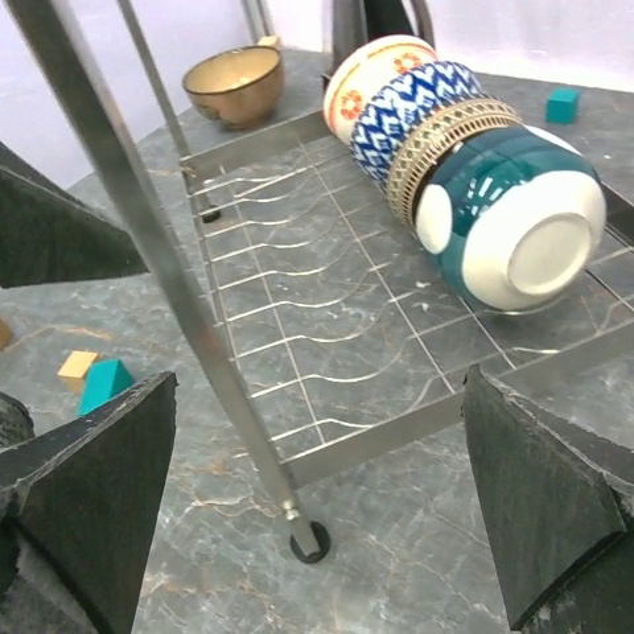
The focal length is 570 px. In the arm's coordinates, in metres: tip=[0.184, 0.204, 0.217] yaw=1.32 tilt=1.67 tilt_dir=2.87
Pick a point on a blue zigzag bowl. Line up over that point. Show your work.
Blue zigzag bowl: at (437, 85)
Where the gripper would land: (407, 630)
Gap right in the picture ~ 0.070 m
Gap up in the picture ~ 0.318 m
Picture right, in the arm's axes = (cos(yaw), sin(yaw)) = (cos(1.32), sin(1.32)) = (0.248, 0.969)
Picture up, in the arm's axes = (-sin(yaw), cos(yaw)) = (-0.969, 0.248)
Move = gap right * picture right + gap up * picture up = 0.070 * (0.248, 0.969) + 0.318 * (-0.969, 0.248) = (-0.291, 0.147) m
New position = tip + move = (0.184, 0.204) + (-0.291, 0.147) = (-0.107, 0.351) m
Length of the move = sqrt((-0.291)**2 + 0.147**2) = 0.326 m
Lined up before the move (within 0.02 m)? 0.326 >= 0.02, so no
